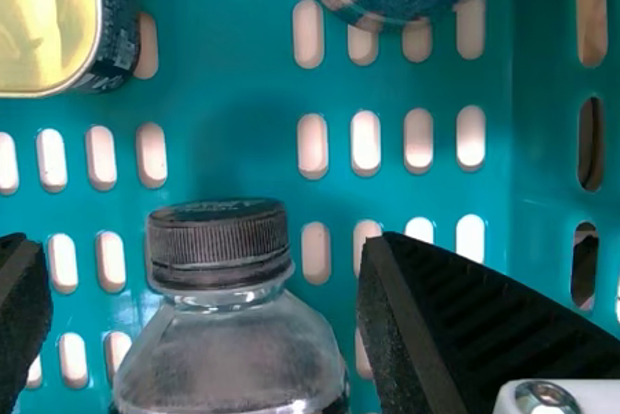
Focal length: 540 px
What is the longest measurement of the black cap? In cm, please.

3.7 cm, roughly.

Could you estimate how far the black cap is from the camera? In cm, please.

Close to 13.3 cm.

